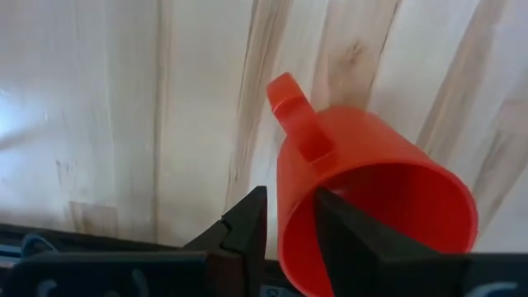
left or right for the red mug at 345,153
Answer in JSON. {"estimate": "right"}
